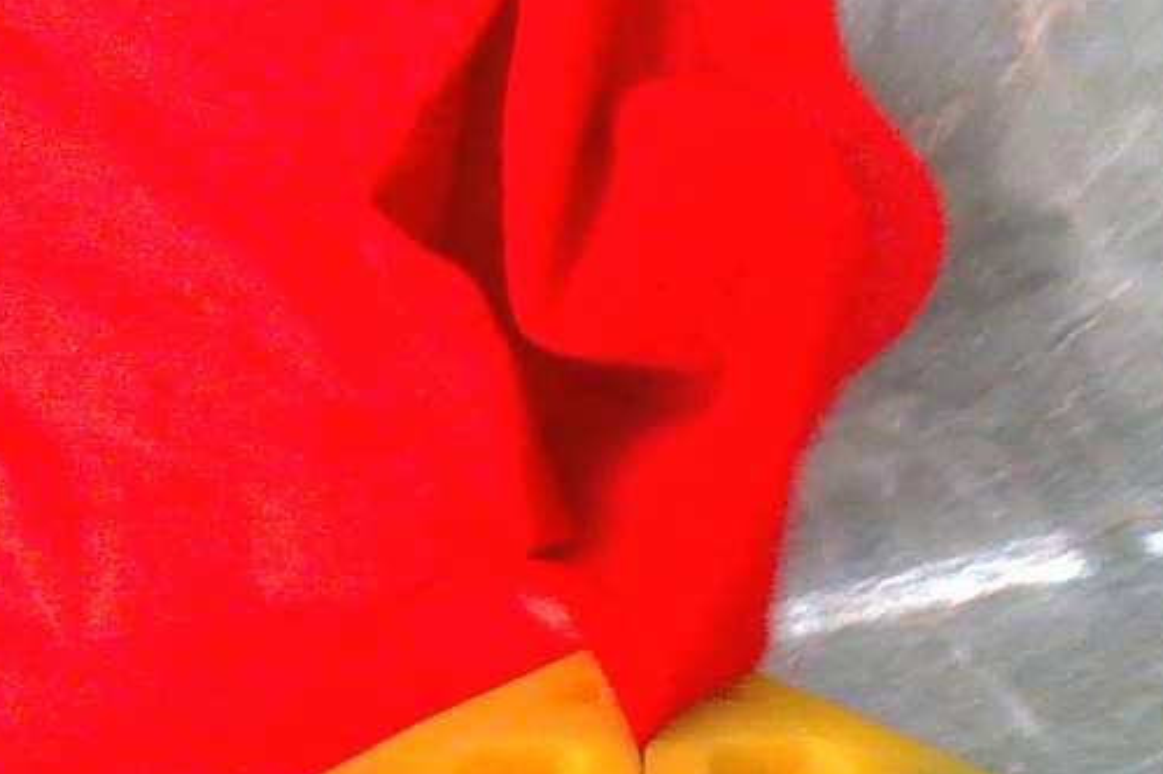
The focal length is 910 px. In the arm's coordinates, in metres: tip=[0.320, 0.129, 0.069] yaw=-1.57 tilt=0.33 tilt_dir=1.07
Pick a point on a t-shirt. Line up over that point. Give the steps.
T-shirt: at (196, 257)
Spot straight below the gripper: (748, 476)
Offset right in the picture ~ -0.089 m
Offset up in the picture ~ 0.032 m
Picture right, in the arm's axes = (cos(yaw), sin(yaw)) = (cos(-1.57), sin(-1.57)) = (0.001, -1.000)
Picture up, in the arm's axes = (-sin(yaw), cos(yaw)) = (1.000, 0.001)
Move = offset right * picture right + offset up * picture up = -0.089 * (0.001, -1.000) + 0.032 * (1.000, 0.001) = (0.032, 0.089) m
Goal = tip + move = (0.320, 0.129) + (0.032, 0.089) = (0.352, 0.218) m
Length of the move = sqrt(0.032**2 + 0.089**2) = 0.095 m
Lined up to begin with (within 0.02 m)? 0.095 >= 0.02, so no
